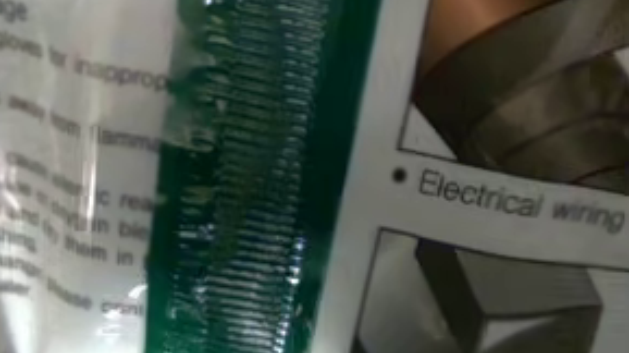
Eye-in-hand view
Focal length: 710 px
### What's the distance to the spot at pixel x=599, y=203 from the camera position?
79 mm.

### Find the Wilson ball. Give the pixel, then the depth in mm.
No Wilson ball in view.

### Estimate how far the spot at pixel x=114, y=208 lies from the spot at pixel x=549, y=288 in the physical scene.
51 mm.

